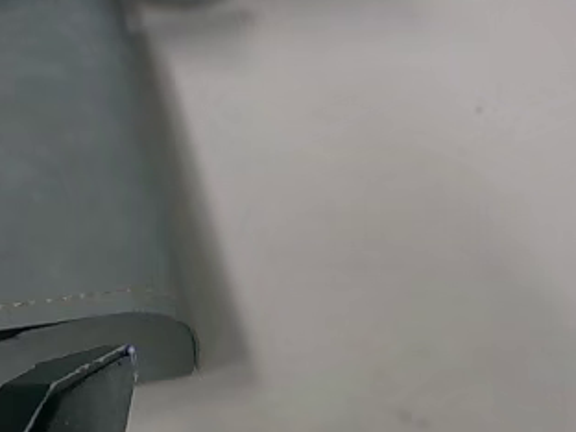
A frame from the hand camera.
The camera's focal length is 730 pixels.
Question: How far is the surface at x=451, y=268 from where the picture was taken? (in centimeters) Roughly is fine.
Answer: 19 cm

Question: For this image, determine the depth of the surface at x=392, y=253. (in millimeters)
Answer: 193 mm

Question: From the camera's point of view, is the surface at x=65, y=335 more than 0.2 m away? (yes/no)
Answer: No

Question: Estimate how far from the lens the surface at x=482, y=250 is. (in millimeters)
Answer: 195 mm

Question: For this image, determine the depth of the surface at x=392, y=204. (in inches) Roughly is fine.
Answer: 8 in

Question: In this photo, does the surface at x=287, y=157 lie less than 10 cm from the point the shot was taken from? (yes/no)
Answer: No

